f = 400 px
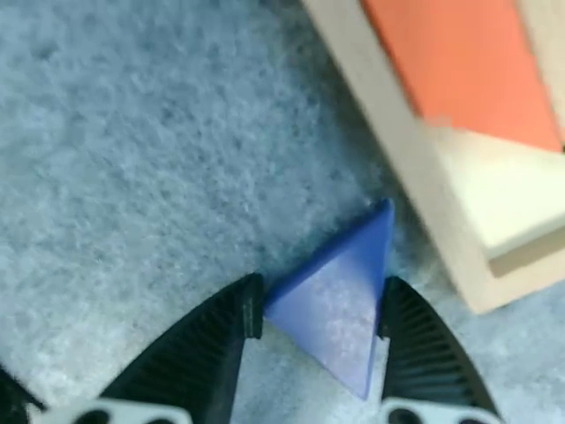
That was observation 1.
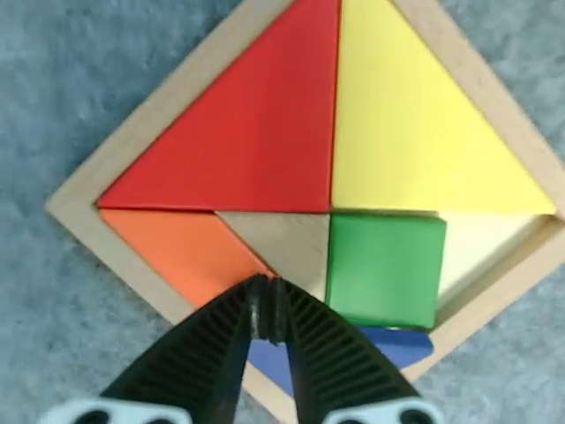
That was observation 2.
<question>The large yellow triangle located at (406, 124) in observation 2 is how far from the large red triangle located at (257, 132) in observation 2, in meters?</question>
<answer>0.042 metres</answer>
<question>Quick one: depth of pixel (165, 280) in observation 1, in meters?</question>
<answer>0.117 metres</answer>
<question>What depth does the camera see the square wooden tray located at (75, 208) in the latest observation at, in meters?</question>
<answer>0.116 metres</answer>
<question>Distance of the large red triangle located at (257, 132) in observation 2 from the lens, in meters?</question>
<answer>0.112 metres</answer>
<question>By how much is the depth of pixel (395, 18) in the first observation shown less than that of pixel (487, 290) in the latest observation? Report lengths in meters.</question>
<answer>0.047 metres</answer>
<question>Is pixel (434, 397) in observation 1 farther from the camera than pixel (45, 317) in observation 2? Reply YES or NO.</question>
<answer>NO</answer>
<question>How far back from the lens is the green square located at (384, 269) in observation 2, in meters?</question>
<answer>0.122 metres</answer>
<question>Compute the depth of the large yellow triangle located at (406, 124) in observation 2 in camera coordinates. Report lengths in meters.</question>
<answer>0.113 metres</answer>
